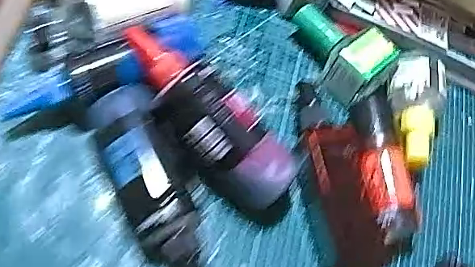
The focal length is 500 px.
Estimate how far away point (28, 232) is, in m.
0.260
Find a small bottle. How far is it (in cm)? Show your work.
Position in the image: (212, 120)
Edges: (177, 135), (233, 90)
Apparent size = √((233 - 177)² + (135 - 90)²) = 72 px
Real size ≈ 4.1 cm
Distance from the camera = focal length × real size / apparent size = 500 × 4.1 / 72 = 28.5 cm
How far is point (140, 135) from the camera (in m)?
0.261
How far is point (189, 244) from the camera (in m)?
0.265
